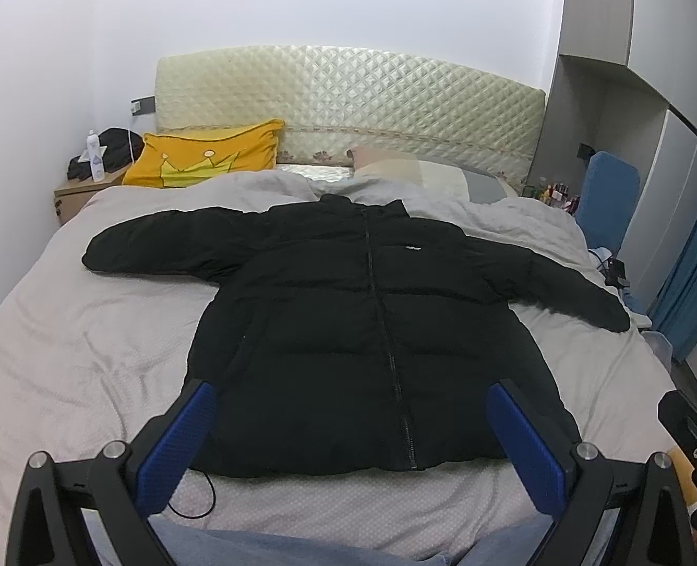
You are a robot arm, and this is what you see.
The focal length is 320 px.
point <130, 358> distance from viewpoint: 0.40 meters.
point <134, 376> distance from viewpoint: 0.38 meters.
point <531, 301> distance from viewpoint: 0.61 meters.
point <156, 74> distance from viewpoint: 0.94 meters.
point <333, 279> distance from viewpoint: 0.54 meters.
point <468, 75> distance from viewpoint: 1.00 meters.
